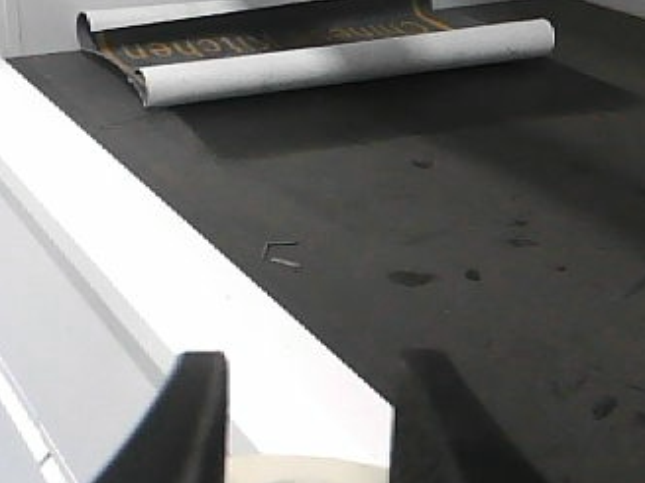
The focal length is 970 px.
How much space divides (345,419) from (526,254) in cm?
22.4

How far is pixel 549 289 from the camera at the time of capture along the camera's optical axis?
1.826 ft

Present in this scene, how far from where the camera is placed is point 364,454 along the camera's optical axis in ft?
1.292

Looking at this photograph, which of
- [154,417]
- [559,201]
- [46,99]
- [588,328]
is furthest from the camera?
[46,99]

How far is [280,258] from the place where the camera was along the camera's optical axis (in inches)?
22.43

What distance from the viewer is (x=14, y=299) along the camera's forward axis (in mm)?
731

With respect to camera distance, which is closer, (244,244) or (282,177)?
(244,244)

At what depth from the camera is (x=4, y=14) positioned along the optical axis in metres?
0.851

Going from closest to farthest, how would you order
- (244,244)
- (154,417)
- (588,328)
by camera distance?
(154,417) < (588,328) < (244,244)

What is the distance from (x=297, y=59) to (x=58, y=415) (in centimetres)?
34.3

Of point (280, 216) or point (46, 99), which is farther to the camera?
point (46, 99)

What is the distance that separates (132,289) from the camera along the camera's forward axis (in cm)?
50.6

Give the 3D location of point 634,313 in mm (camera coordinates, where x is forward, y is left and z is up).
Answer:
(541, -172, -39)

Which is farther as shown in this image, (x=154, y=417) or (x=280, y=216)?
(x=280, y=216)

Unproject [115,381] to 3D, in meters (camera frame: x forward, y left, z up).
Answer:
(0.577, 0.122, -0.083)

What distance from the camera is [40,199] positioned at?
598 mm

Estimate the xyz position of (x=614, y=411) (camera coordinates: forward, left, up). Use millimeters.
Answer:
(461, -136, -79)

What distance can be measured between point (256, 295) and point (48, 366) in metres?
0.266

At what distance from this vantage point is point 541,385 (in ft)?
1.558

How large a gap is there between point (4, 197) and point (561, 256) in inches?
15.01

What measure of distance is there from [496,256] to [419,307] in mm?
82

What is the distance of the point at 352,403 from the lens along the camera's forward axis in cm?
42.1

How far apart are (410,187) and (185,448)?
0.578m
